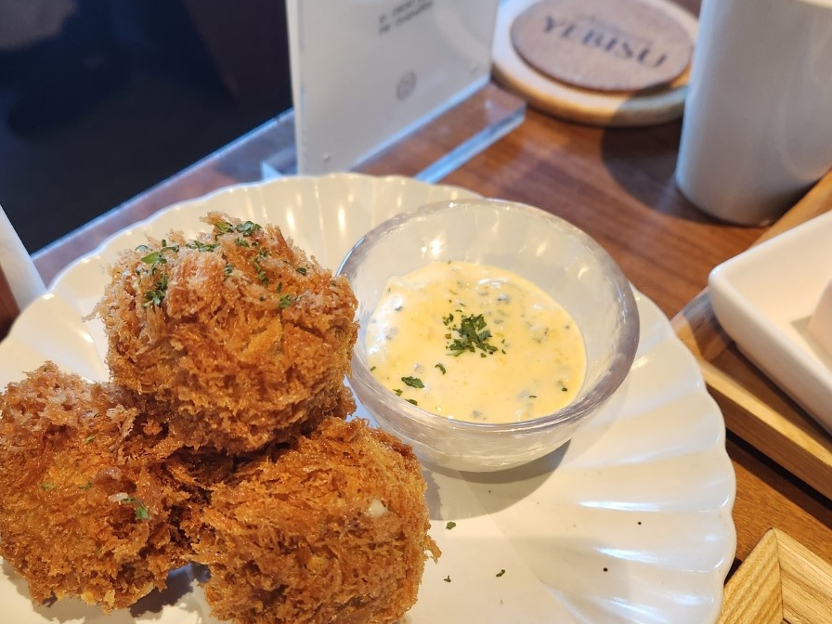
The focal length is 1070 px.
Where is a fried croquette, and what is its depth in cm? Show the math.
Pixel: (229, 334)
Endpoints: (105, 292), (344, 373)
Size in pixels = √((344 − 105)² + (373 − 292)²) = 252 px
Actual size ≈ 6.3 cm
Distance from the camera = focal length × actual size / size in pixels = 1070 × 6.3 / 252 = 26.8 cm
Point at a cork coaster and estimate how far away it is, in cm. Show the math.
Pixel: (596, 51)
Endpoints: (494, 34), (689, 68)
Size in pixels = √((689 − 494)² + (68 − 34)²) = 198 px
Actual size ≈ 9.2 cm
Distance from the camera = focal length × actual size / size in pixels = 1070 × 9.2 / 198 = 49.7 cm
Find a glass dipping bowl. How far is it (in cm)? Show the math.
Pixel: (519, 256)
Endpoints: (372, 229), (604, 401)
Size in pixels = √((604 − 372)² + (401 − 229)²) = 289 px
Actual size ≈ 9.7 cm
Distance from the camera = focal length × actual size / size in pixels = 1070 × 9.7 / 289 = 35.9 cm
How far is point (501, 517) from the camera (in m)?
0.34
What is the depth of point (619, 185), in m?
0.46
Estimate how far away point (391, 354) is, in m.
0.35
